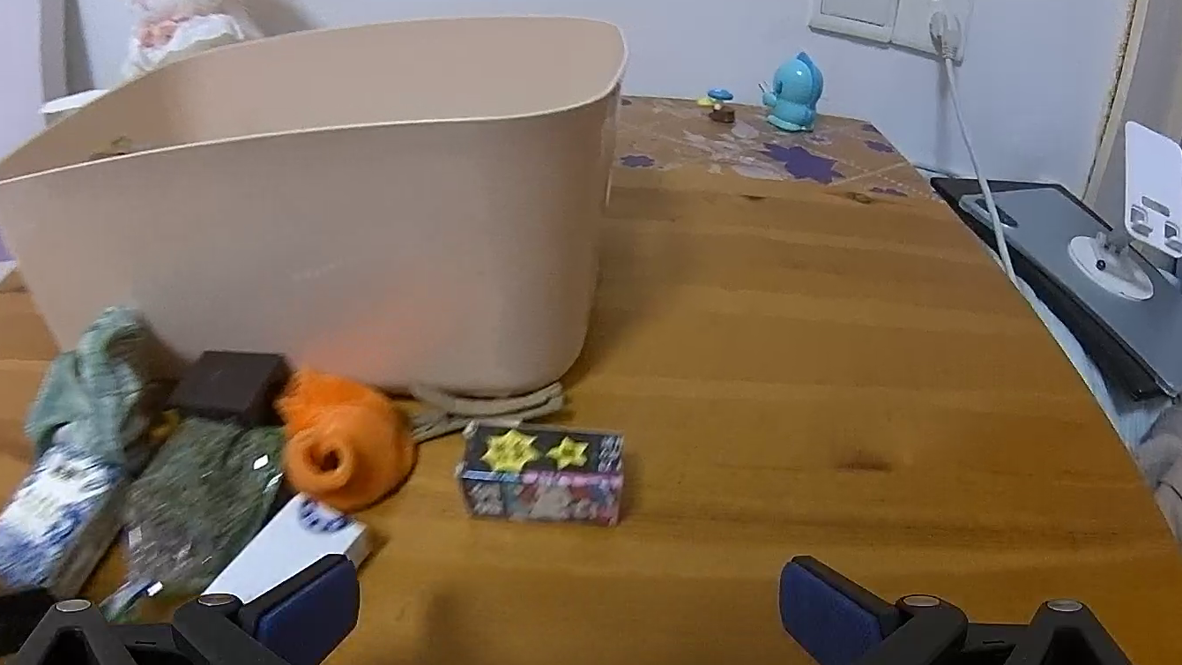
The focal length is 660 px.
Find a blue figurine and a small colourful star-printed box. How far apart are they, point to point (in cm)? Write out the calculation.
Blue figurine: at (795, 95), depth ≈ 50.6 cm
Small colourful star-printed box: at (544, 474), depth ≈ 20.3 cm
Difference across the image ≈ 35.3 cm
Depth difference = 50.6 - 20.3 = 30.3 cm
Straight-line distance = sqrt(difference across the image^2 + depth difference^2) = sqrt(35.3^2 + 30.3^2) = 46.5 cm
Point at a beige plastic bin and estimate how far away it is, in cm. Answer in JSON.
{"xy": [319, 232], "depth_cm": 19.7}
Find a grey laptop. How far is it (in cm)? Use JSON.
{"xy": [1053, 231], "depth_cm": 49.9}
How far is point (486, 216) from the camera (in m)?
0.19
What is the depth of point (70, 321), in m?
0.24
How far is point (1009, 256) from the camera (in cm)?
47.8
